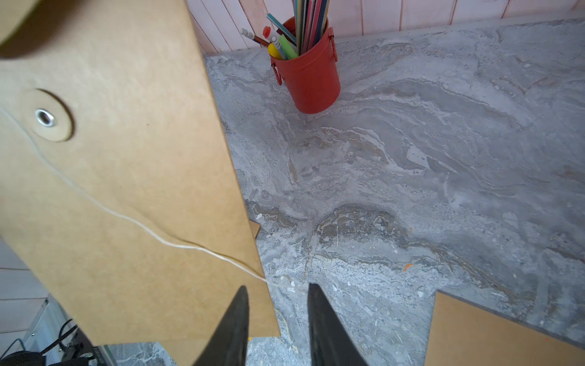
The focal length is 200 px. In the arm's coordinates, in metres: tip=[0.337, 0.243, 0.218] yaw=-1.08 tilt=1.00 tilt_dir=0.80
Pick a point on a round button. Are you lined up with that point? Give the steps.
Round button: pixel (47, 118)
Going straight down, the gripper lands at: (349, 293)
Error right in the picture ≈ -0.094 m
Error up in the picture ≈ 0.073 m
Picture right, in the arm's axes = (cos(yaw), sin(yaw)) = (cos(-1.08), sin(-1.08)) = (0.471, -0.882)
Picture up, in the arm's axes = (-sin(yaw), cos(yaw)) = (0.882, 0.471)
Move = error right × picture right + error up × picture up = -0.094 × (0.471, -0.882) + 0.073 × (0.882, 0.471) = (0.020, 0.117) m
Target = tip + move = (0.337, 0.243) + (0.020, 0.117) = (0.357, 0.360) m
Length of the move = √(0.020² + 0.117²) = 0.119 m
Lined up (within 0.02 m)? 0.119 ≥ 0.02, so no
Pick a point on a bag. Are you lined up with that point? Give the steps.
Bag: pixel (126, 190)
Going straight down, the gripper lands at: (349, 293)
Error right in the picture ≈ -0.078 m
Error up in the picture ≈ 0.049 m
Picture right, in the arm's axes = (cos(yaw), sin(yaw)) = (cos(-1.08), sin(-1.08)) = (0.471, -0.882)
Picture up, in the arm's axes = (-sin(yaw), cos(yaw)) = (0.882, 0.471)
Move = error right × picture right + error up × picture up = -0.078 × (0.471, -0.882) + 0.049 × (0.882, 0.471) = (0.006, 0.092) m
Target = tip + move = (0.337, 0.243) + (0.006, 0.092) = (0.343, 0.335) m
Length of the move = √(0.006² + 0.092²) = 0.092 m
Lined up (within 0.02 m)? 0.092 ≥ 0.02, so no
